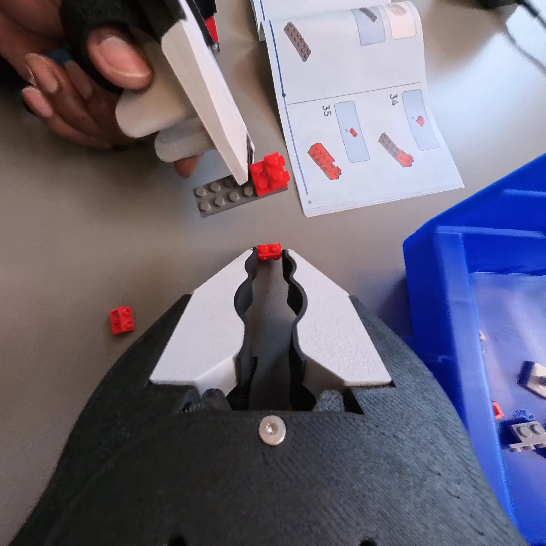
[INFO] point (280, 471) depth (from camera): 0.04 m
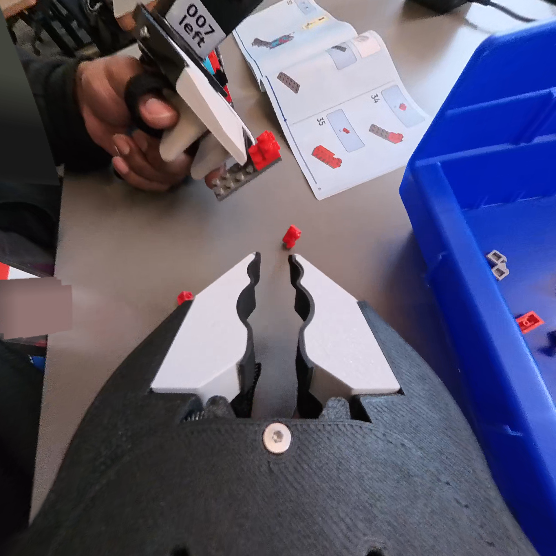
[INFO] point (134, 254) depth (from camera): 0.23 m
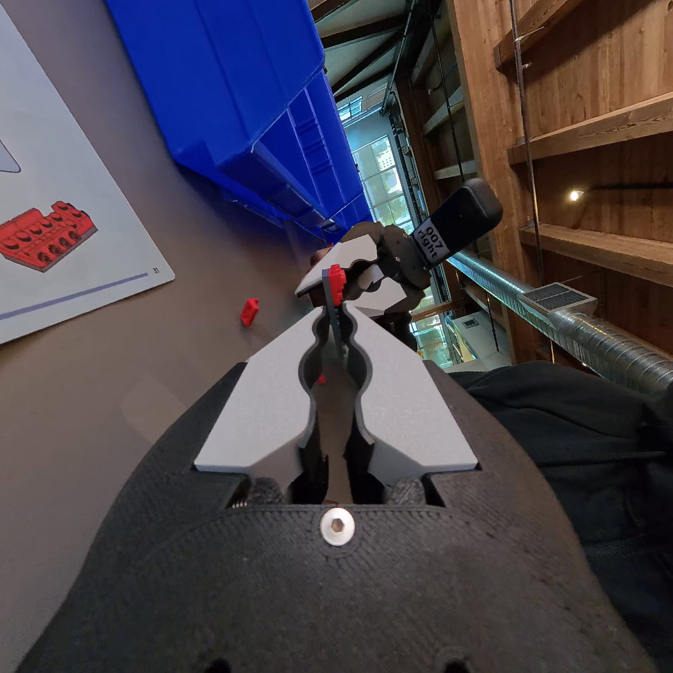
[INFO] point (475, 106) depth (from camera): 3.98 m
